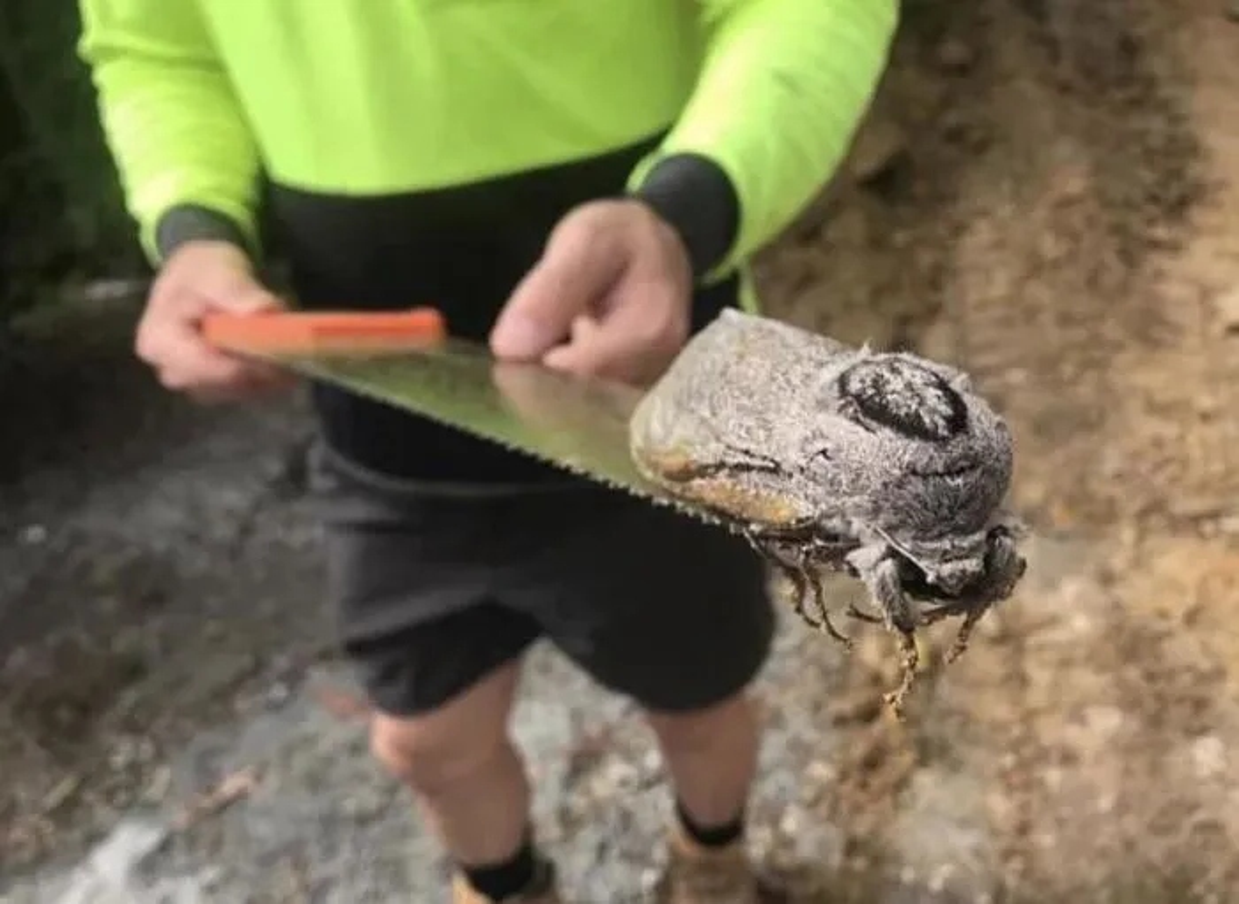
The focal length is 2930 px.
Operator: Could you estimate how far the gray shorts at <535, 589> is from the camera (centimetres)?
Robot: 228.0 cm
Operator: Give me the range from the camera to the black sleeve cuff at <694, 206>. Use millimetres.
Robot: 1999 mm
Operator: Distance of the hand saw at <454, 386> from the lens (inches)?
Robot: 75.3 in
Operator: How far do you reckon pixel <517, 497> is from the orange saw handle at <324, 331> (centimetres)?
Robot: 32.1 cm
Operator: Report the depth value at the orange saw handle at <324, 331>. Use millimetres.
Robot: 1965 mm
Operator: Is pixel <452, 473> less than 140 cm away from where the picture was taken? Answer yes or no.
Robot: no
